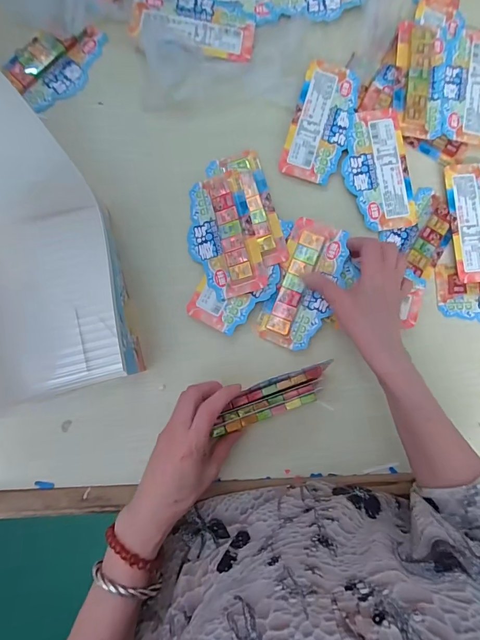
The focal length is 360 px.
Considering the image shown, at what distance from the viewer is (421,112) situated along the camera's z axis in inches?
17.11

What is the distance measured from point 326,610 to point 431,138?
494 mm

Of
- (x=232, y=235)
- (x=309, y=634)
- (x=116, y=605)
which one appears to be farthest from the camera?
(x=232, y=235)

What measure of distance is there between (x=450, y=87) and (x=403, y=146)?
9.5 cm

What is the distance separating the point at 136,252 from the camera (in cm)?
41.9

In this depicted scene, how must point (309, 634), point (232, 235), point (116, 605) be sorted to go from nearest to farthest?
point (309, 634)
point (116, 605)
point (232, 235)

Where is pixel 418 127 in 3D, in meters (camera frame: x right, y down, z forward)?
(0.220, -0.236, 0.440)

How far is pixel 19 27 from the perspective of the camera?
0.42 meters

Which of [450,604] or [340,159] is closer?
[450,604]

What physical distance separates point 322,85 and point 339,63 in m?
0.04

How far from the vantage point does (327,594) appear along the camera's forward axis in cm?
21.7

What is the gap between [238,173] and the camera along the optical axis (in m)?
0.42

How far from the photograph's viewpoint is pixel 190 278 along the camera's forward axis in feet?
1.42

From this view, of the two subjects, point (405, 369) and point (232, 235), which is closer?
point (405, 369)

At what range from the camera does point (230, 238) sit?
405mm

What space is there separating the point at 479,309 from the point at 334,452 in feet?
0.82

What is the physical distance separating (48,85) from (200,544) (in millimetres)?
537

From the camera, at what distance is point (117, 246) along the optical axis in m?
0.42

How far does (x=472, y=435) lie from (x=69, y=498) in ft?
1.54

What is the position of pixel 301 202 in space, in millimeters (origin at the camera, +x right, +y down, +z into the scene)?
(74, -141, 429)

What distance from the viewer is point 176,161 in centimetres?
41.9

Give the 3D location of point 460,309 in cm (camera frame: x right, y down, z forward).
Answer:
(27.1, -1.3, 43.9)
